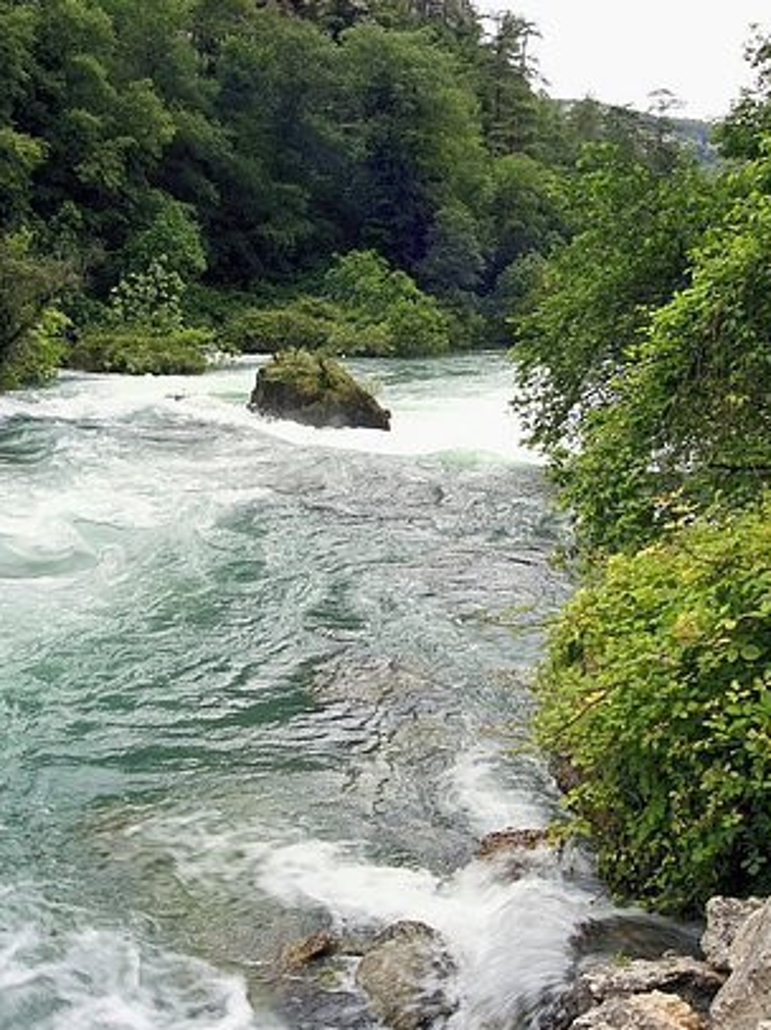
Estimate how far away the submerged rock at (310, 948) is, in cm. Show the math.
Edge pixels: (281, 965), (337, 936)
Physical span: about 27.7 cm
Apparent span = sqrt((337 - 281)^2 + (965 - 936)^2) = 63 px
Focal length: about 1020 px
Distance from the camera = focal length * physical span / apparent span = 1020 * 27.7 / 63 = 448.5 cm
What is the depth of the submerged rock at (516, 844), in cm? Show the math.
Edge pixels: (478, 847), (547, 835)
Physical span: about 35.4 cm
Apparent span = sqrt((547 - 478)^2 + (847 - 835)^2) = 70 px
Distance from the camera = focal length * physical span / apparent span = 1020 * 35.4 / 70 = 515.8 cm
